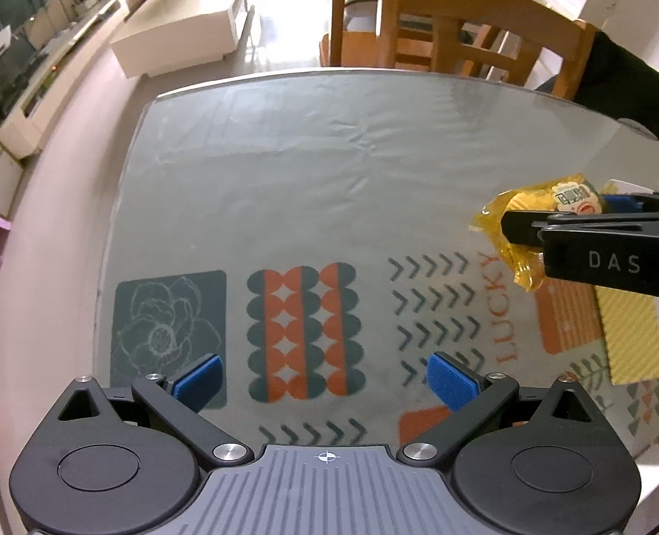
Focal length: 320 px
> Tell me how far into the scene the point at (211, 252) sits, measured from the camera. (in cm)
23.7
> How far does the camera sit from the point at (276, 267) (cm)?
23.4
> Estimate how far from the lens the point at (82, 283) is. (in cm)
102.1
